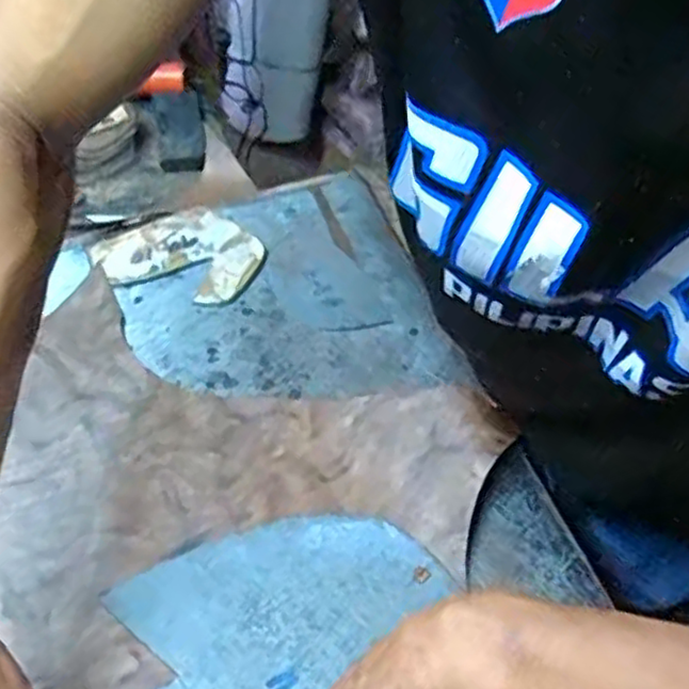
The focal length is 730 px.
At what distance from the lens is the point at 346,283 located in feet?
2.02

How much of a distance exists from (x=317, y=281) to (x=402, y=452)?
0.624 ft

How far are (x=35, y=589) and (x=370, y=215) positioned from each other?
407 mm

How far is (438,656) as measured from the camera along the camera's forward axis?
0.30 meters

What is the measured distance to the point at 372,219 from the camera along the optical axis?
0.66m

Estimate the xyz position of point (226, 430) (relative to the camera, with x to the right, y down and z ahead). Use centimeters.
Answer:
(-8.4, 6.1, 52.2)

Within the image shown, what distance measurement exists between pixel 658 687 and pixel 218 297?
44.4cm

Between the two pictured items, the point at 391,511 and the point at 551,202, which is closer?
the point at 551,202

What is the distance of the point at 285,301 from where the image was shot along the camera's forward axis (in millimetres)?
607

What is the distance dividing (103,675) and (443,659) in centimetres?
21.4

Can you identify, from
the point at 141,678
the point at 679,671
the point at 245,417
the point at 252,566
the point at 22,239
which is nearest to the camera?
the point at 679,671

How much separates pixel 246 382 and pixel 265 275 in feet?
0.37

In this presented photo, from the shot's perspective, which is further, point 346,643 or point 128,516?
point 128,516

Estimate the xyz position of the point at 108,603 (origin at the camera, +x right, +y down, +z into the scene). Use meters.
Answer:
(-0.139, 0.153, 0.432)

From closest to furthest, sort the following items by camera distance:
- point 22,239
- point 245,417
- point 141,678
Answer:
point 22,239 < point 141,678 < point 245,417

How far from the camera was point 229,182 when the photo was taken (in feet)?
2.38

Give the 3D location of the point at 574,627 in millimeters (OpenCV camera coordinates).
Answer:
(88, 108, 281)

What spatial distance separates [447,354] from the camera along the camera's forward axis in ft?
1.82

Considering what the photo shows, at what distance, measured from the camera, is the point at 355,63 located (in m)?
2.06

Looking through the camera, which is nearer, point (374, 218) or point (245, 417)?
point (245, 417)

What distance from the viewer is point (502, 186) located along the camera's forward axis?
0.28 metres

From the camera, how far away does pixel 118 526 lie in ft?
1.54
